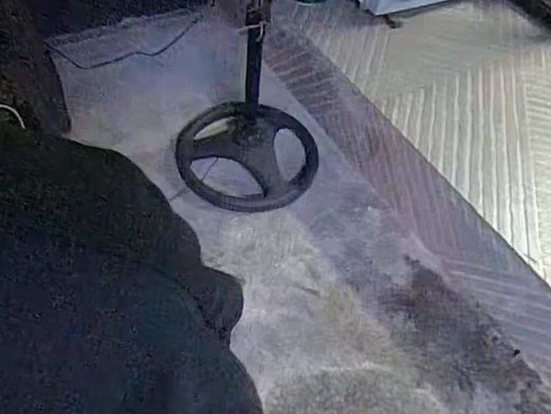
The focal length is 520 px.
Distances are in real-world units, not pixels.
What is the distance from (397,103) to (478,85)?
0.242 m

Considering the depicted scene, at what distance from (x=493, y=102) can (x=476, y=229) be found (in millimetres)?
398

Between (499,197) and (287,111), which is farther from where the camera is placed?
(287,111)

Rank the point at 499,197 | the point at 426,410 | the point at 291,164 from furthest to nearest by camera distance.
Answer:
1. the point at 291,164
2. the point at 499,197
3. the point at 426,410

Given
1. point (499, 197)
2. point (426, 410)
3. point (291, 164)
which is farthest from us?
point (291, 164)

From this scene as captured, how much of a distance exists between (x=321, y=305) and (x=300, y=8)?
1003 mm

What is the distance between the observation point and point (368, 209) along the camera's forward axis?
144.8 cm

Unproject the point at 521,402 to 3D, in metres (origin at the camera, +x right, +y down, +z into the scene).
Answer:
(0.540, 0.430, 1.135)

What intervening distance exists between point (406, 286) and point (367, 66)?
2.106 feet

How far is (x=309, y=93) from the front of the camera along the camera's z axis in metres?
1.599

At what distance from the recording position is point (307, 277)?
130.5cm

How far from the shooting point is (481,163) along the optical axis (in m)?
1.285

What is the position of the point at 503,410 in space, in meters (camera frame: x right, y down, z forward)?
(0.495, 0.441, 1.118)

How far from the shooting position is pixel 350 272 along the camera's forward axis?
1.329 meters

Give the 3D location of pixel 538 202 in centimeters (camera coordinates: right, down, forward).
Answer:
(62.6, -1.0, 123.1)

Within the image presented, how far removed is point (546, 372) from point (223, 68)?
3.674ft

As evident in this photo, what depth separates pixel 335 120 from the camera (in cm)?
154.0

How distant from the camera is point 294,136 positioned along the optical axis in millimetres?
1580

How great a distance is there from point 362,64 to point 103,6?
760 millimetres

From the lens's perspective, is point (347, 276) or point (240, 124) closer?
point (347, 276)

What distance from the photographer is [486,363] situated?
1.181 metres

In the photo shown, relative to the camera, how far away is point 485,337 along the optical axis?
48.16 inches

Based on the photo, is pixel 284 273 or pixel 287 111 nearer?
pixel 284 273
